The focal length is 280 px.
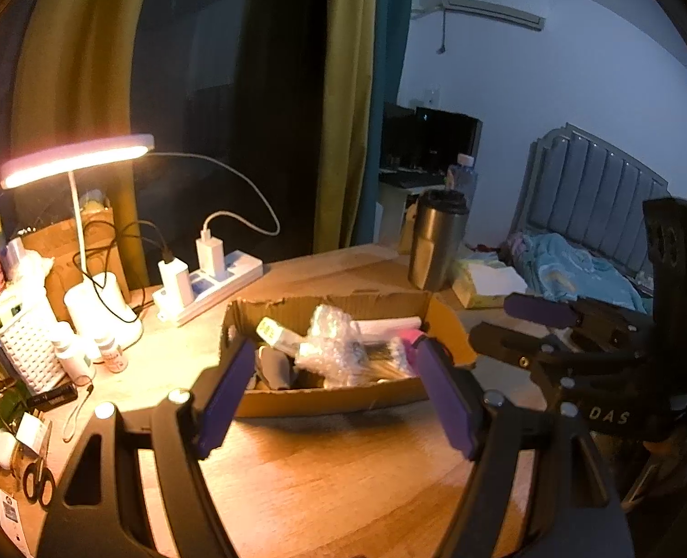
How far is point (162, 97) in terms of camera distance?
0.48 metres

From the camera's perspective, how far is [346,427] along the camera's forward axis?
25.8 centimetres

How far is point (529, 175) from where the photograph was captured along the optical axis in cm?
159.8

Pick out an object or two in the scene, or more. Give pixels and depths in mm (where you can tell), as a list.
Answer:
- lit desk lamp (76, 159)
- white basket (26, 340)
- shallow cardboard box (326, 397): 230 mm
- steel tumbler (436, 240): 425 mm
- power strip (217, 286): 392 mm

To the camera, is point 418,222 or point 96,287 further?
point 418,222

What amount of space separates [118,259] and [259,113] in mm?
678

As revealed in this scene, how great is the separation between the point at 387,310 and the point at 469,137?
1.62 m

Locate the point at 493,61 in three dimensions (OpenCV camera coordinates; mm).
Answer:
(1101, -1544, 1329)

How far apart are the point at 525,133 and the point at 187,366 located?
87.99 inches

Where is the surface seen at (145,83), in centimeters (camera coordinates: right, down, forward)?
(-47.4, -46.9, 41.7)

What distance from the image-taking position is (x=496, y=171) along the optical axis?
1.73 metres

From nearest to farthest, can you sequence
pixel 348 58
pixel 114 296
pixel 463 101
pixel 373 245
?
1. pixel 114 296
2. pixel 373 245
3. pixel 348 58
4. pixel 463 101

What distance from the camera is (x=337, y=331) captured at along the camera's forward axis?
27.0 cm

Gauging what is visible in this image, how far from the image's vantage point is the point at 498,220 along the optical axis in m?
1.89

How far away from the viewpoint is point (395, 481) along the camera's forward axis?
0.21 metres

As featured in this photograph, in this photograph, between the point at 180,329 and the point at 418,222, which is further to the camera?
the point at 418,222

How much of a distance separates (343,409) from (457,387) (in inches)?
8.03

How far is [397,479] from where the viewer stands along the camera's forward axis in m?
0.21
